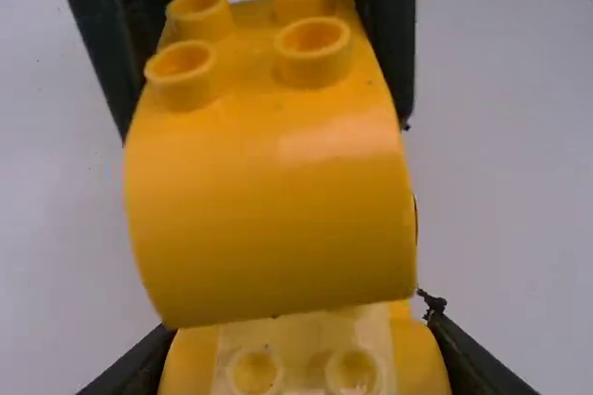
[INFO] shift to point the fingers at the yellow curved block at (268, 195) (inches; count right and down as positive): -0.2, -2.1
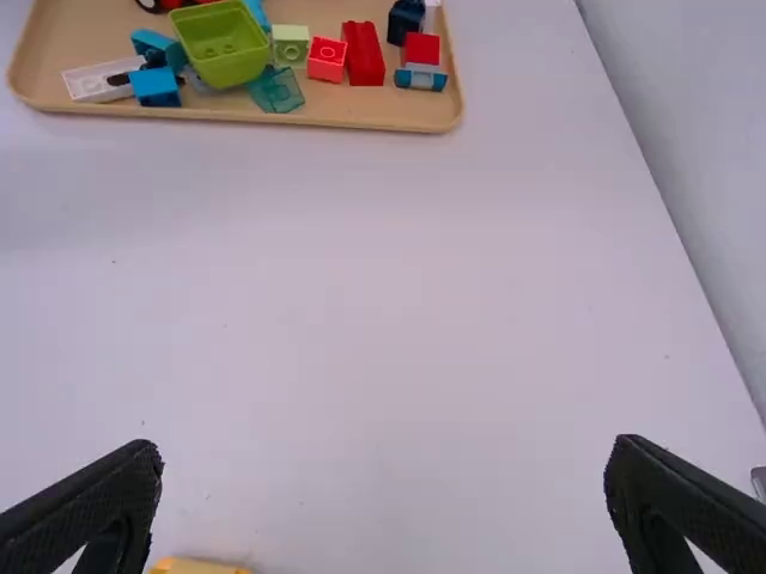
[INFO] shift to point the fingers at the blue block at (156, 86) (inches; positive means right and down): -7.0, -2.3
